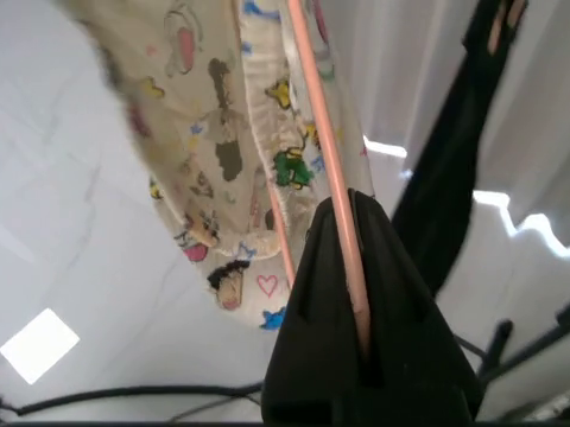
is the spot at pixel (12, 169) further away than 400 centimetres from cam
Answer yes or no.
no

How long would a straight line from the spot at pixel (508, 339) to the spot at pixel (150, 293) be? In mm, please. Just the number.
1080

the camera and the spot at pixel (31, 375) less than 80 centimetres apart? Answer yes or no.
no

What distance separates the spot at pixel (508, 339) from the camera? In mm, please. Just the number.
1048

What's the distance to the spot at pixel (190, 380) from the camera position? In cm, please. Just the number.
105.8

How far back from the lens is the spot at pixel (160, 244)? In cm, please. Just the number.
132.0

